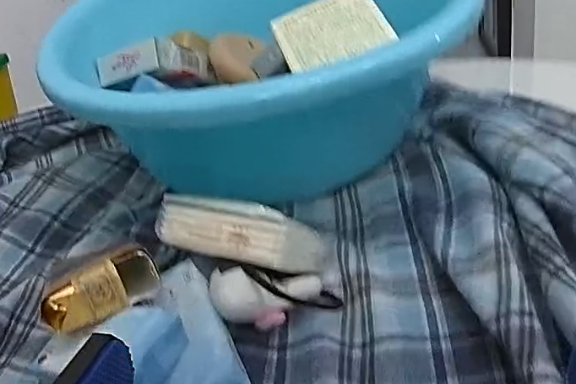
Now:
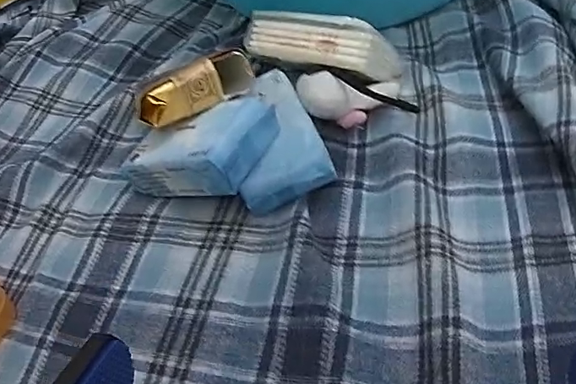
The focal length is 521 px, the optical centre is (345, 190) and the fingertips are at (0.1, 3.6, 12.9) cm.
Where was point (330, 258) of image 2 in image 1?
out of view
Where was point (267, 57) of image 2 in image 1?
[179, 247]
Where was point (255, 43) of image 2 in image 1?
[166, 231]
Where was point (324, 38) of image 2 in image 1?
[236, 230]
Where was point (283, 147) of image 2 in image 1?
[191, 362]
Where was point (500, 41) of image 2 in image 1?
[433, 212]
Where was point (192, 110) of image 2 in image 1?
[95, 316]
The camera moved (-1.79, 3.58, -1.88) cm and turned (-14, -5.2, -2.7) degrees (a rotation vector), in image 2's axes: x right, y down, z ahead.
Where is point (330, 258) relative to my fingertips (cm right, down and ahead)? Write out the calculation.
In image 1: out of view, so can't triangulate
Depth by eye: about 20.9 cm
Right of the camera = (x - centre x) * depth / focal length = (330 - 345) * 20.9 / 521 = -0.6 cm
Down from the camera = (y - centre y) * depth / focal length = (258 - 190) * 20.9 / 521 = 2.7 cm
Offset = (right, down, depth) - fingertips = (-0.6, 2.7, 20.9) - (0.1, 3.6, 12.9) = (-0.7, -0.9, 8.0) cm
Between the fingers? no
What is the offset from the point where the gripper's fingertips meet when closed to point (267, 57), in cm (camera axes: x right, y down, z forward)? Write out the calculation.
In image 1: (179, 247)
Lens distortion: too large to triangulate
Depth by eye: about 28.1 cm
Right of the camera: about -4.4 cm
Down from the camera: about -7.4 cm
Offset = (right, down, depth) - fingertips = (-4.4, -7.4, 28.1) - (0.1, 3.6, 12.9) = (-4.5, -11.0, 15.2) cm
Between the fingers? no
